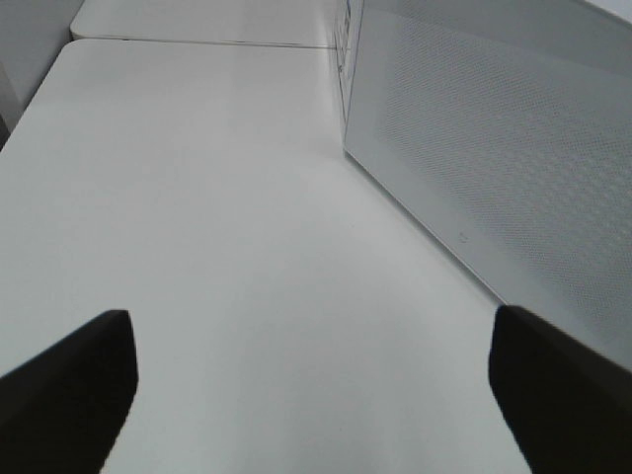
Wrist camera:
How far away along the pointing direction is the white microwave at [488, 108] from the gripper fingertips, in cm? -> 25.7 cm
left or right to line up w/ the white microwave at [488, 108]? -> Right
